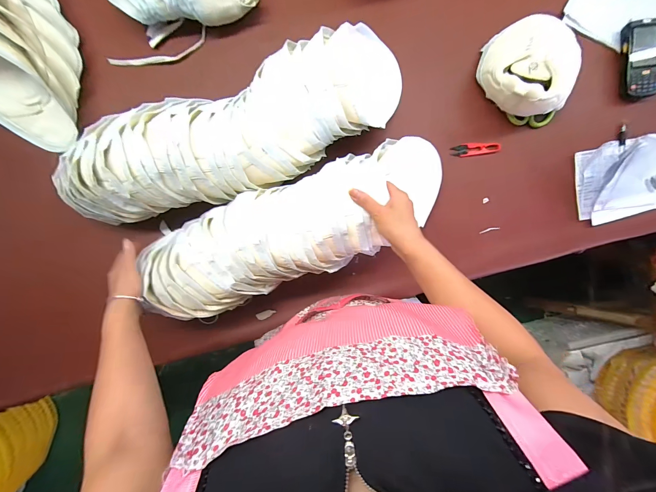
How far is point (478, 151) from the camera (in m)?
0.620
